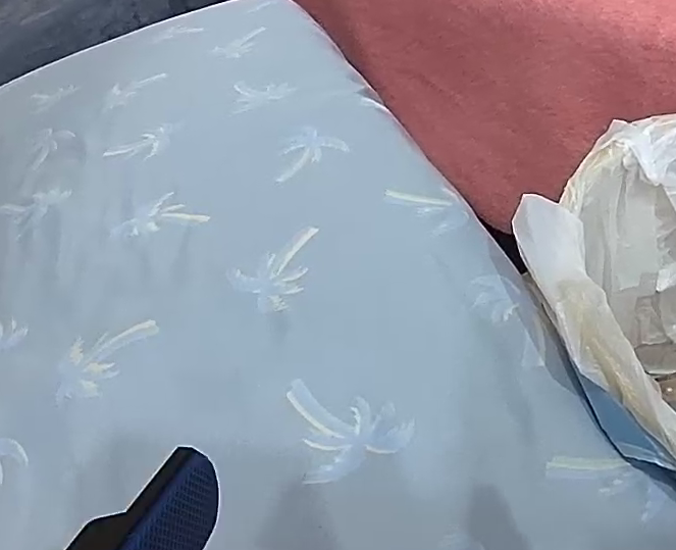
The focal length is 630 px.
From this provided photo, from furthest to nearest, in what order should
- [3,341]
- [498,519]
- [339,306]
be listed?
[3,341]
[339,306]
[498,519]

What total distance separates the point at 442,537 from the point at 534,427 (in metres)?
0.05

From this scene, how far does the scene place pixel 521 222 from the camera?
25.5cm

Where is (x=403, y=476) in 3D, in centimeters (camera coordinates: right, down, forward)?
(2.1, 7.1, 21.2)

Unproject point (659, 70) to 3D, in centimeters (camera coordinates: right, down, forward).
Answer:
(20.2, -13.3, 35.0)

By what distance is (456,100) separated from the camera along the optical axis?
1.695 ft

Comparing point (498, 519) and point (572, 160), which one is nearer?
point (498, 519)

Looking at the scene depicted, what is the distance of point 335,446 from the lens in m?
0.23

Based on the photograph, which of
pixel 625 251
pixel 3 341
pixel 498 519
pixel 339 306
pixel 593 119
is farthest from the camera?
pixel 593 119

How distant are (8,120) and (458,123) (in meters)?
0.39

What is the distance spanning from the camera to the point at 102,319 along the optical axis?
0.959 ft

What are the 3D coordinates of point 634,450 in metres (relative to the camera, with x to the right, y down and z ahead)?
(0.100, 0.062, 0.192)

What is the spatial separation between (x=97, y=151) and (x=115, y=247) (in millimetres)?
110

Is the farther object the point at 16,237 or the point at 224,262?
the point at 16,237

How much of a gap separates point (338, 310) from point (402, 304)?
28 mm

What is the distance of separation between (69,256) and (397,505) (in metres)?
0.23

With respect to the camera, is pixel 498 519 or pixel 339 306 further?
pixel 339 306

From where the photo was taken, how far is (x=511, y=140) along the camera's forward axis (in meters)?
0.48

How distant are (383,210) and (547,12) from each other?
0.21 m

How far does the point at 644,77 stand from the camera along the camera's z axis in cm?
36.1

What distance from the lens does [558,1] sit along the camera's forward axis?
0.39m

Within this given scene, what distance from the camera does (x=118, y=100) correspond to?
1.475 ft

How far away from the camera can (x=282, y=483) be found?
0.22 metres
